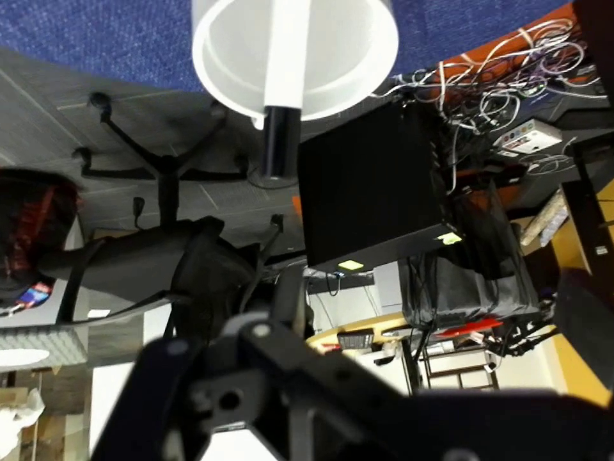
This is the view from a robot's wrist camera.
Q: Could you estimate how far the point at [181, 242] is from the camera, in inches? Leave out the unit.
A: 53.8
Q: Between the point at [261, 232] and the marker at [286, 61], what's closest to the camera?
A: marker at [286, 61]
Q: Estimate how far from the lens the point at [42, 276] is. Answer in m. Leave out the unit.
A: 1.803
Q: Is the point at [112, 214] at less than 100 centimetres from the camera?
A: No.
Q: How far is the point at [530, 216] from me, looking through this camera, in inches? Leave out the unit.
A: 125.5
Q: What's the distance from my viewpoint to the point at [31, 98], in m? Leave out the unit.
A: 1.484
